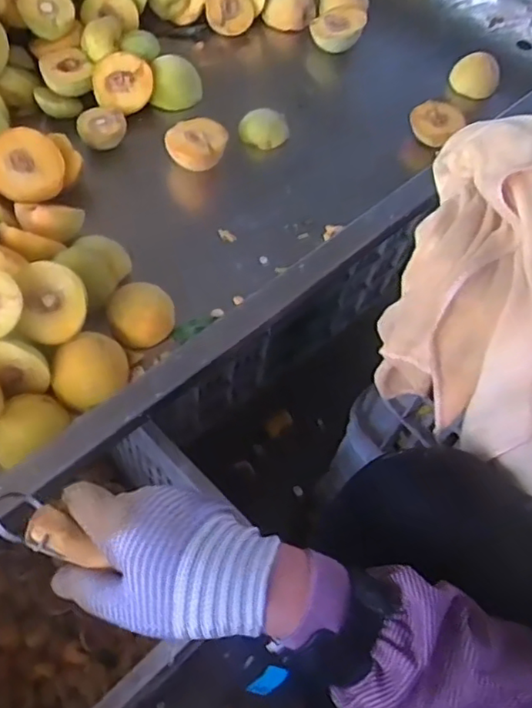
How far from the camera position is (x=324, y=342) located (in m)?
0.994

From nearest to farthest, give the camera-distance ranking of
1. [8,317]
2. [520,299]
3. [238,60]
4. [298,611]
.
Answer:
[298,611]
[520,299]
[8,317]
[238,60]

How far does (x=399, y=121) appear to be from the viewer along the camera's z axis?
70.7 cm

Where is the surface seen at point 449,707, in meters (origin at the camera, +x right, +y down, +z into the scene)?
(0.094, 0.183, 0.310)

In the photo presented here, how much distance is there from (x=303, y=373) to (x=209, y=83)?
0.429 m

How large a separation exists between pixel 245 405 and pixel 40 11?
0.542 meters

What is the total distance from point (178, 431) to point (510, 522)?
469 millimetres

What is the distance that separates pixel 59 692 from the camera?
2.185 ft

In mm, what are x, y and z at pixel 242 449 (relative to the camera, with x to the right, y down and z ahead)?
(-35, 139, 873)

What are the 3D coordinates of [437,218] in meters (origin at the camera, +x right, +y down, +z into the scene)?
(0.117, -0.092, 0.438)

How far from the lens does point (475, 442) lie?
45.9cm

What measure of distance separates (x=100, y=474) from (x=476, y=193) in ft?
1.991

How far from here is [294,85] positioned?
0.816 m

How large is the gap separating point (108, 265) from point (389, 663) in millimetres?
394

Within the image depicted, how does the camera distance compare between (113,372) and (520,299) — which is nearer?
(520,299)

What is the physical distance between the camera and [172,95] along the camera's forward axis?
0.674 m

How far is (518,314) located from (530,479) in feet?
0.393

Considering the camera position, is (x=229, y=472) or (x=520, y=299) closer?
(x=520, y=299)

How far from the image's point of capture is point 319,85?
2.590 feet

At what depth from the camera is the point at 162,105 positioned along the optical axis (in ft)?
2.203

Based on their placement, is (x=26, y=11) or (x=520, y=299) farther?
(x=26, y=11)

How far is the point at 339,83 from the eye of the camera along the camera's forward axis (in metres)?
0.770

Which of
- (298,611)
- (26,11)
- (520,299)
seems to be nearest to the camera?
(298,611)
